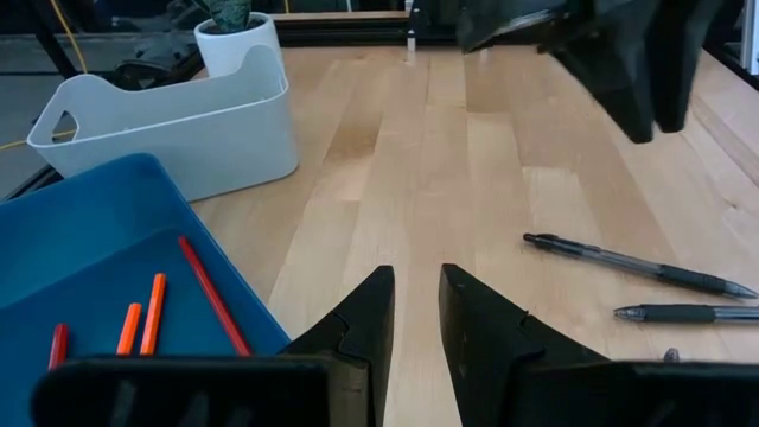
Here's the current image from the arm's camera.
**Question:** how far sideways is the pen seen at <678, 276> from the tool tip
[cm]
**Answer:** Right: 18.4 centimeters.

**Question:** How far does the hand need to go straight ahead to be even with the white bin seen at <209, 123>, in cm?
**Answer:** 20.5 centimeters.

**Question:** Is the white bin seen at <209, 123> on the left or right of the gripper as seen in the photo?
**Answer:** Left.

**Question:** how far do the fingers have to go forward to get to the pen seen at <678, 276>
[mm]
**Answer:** 126 millimeters.

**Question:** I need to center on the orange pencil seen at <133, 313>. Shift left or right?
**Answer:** Left.

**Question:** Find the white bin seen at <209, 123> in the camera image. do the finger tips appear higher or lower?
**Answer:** Lower.

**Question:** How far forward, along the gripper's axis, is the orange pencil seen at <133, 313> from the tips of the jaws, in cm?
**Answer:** 11.3 centimeters.

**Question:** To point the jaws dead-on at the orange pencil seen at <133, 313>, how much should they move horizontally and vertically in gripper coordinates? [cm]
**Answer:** Left: 17.2 centimeters / down: 8.7 centimeters.

